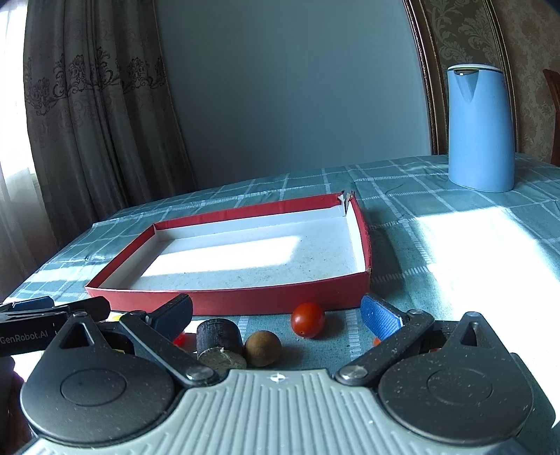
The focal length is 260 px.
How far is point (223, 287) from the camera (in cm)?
27.0
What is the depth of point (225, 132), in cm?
123.6
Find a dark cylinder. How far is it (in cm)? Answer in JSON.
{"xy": [219, 338], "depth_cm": 16.3}
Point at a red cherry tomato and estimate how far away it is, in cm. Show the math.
Pixel: (308, 319)
Endpoints: (290, 320), (325, 320)
Size in the image = 325 − 290 = 35 px
Physical size ≈ 2.6 cm
Distance from the camera = focal length × physical size / size in the image = 260 × 2.6 / 35 = 19.3 cm
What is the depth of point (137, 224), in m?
0.550
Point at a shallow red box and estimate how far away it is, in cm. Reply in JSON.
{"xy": [245, 299], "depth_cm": 20.9}
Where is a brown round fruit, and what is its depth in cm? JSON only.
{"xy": [263, 347], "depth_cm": 16.4}
